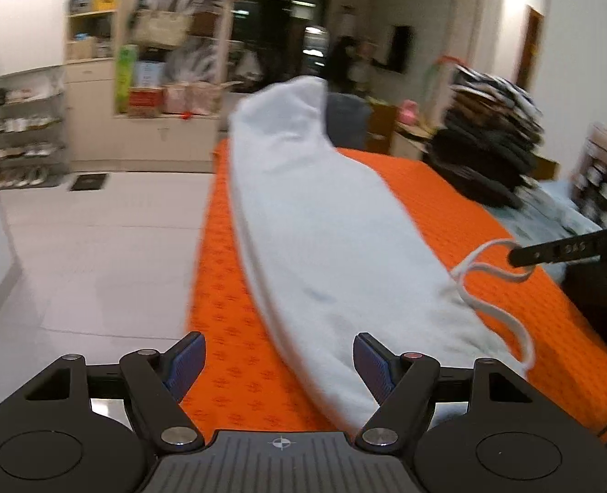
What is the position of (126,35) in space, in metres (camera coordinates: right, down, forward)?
(-1.265, -1.559, 1.922)

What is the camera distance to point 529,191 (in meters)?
0.891

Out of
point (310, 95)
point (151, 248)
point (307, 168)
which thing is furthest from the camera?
point (151, 248)

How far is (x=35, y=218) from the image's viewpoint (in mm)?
1642

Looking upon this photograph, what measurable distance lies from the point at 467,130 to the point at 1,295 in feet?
6.061

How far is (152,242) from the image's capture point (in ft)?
5.411

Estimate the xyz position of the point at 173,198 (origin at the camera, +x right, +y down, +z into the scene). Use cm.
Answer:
(-82.2, -31.1, 206.4)

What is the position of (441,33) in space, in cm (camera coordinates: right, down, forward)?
(147.6, -222.1, 288.4)

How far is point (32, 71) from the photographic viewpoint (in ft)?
5.545

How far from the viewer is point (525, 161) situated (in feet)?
2.363

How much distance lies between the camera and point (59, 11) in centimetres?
154.5

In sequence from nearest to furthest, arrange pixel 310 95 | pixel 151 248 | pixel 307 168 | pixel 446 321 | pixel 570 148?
pixel 446 321 → pixel 307 168 → pixel 310 95 → pixel 570 148 → pixel 151 248

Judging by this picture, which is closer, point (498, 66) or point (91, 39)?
point (91, 39)

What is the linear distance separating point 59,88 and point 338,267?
2592 mm

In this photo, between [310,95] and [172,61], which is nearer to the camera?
[310,95]

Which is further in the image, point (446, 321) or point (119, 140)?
point (119, 140)

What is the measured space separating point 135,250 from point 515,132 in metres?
1.648

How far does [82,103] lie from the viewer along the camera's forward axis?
197.1cm

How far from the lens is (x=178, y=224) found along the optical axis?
1.828m

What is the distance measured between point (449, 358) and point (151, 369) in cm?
24.9

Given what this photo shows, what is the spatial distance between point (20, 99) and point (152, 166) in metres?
1.235

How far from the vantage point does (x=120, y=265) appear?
1466 mm

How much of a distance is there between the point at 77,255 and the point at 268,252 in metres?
1.537
